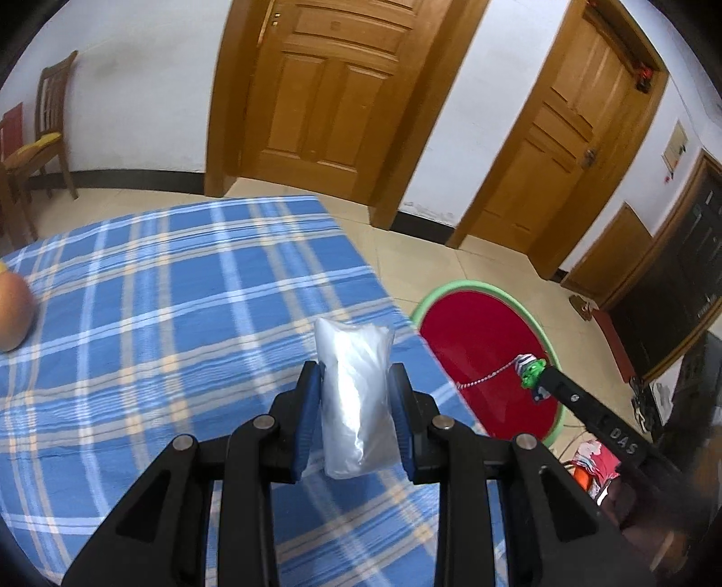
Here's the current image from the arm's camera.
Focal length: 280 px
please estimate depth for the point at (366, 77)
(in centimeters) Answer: 100.4 cm
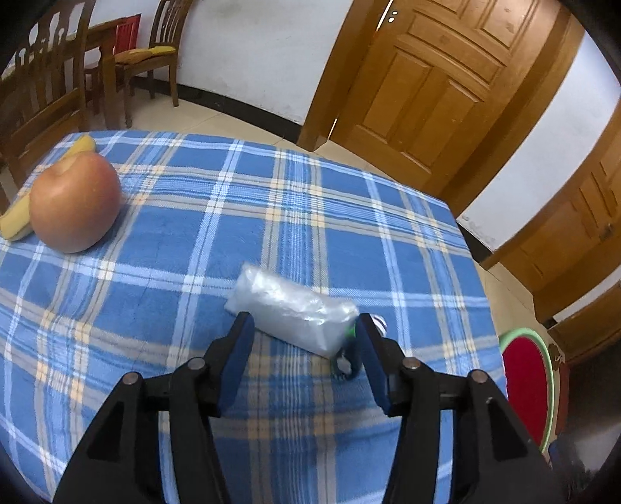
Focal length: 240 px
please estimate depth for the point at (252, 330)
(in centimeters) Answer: 11.5 cm
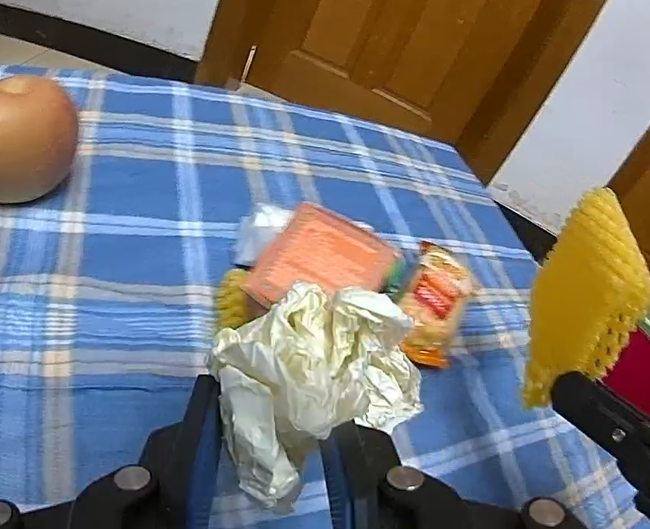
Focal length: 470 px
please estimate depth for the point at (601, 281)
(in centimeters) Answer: 15.4 cm
